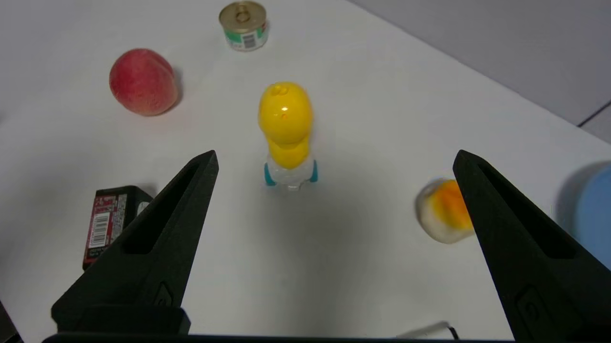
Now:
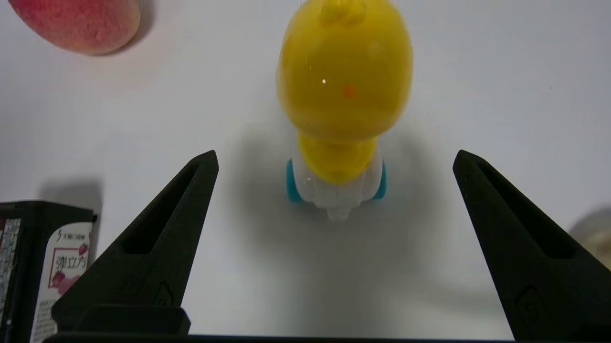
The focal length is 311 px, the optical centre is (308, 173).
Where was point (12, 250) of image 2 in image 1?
[123, 209]
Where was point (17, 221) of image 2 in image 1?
[125, 195]
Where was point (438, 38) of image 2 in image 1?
[351, 97]
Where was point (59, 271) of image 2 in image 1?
hidden
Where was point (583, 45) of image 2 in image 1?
[431, 98]
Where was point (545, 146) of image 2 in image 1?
[411, 152]
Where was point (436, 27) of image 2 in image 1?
[349, 92]
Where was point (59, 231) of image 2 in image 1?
[141, 204]
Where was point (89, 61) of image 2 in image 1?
[144, 120]
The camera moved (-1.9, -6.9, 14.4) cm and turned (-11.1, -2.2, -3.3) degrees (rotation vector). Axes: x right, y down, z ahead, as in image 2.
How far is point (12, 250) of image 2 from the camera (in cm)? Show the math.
Same point in image 1: (123, 209)
Lens distortion: small
Corrected for the turn = (123, 209) rotated by (11.1, 2.2, 3.3) degrees = (139, 138)
Disparity in x = 139 - 12 = 127 px
Pixels from centre = 139 - 308 = -169 px
Depth = (focal length * move right - pixels from centre * move ahead) / disparity = (311 * (-1.9) - (-169) * 14.4) / 127 = (-590.9 - (-2433.6)) / 127 = 1842.7 / 127 = 14.5 cm
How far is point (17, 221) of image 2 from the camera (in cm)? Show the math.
Same point in image 1: (125, 195)
Lens distortion: small
Corrected for the turn = (125, 195) rotated by (11.1, 2.2, 3.3) degrees = (140, 125)
Disparity in x = 140 - 17 = 123 px
Pixels from centre = 140 - 308 = -168 px
Depth = (focal length * move right - pixels from centre * move ahead) / disparity = (311 * (-1.9) - (-168) * 14.4) / 123 = (-590.9 - (-2419.2)) / 123 = 1828.3 / 123 = 14.9 cm
